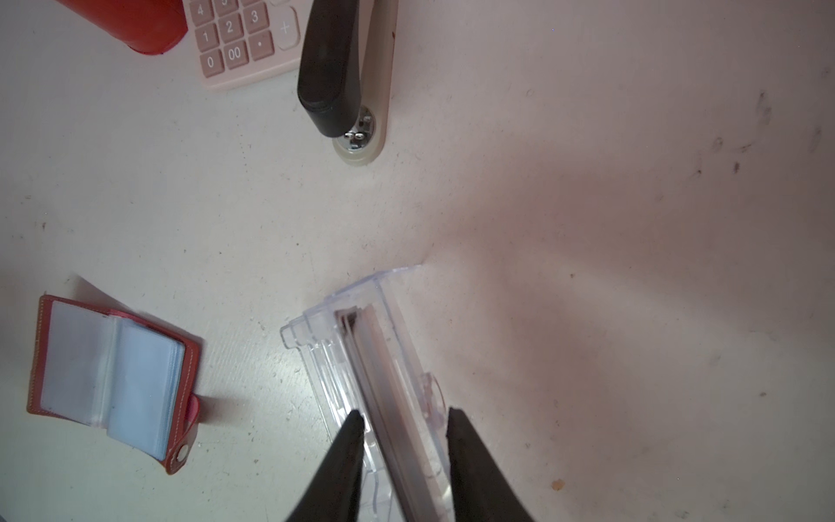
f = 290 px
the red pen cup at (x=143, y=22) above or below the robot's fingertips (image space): Above.
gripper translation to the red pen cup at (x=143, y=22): Left: 19.1 cm, up: 13.9 cm, forward: 21.5 cm.
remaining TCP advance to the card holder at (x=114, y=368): 12.9 cm.
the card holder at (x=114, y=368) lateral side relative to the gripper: Left.
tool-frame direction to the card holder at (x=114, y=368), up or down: Down.
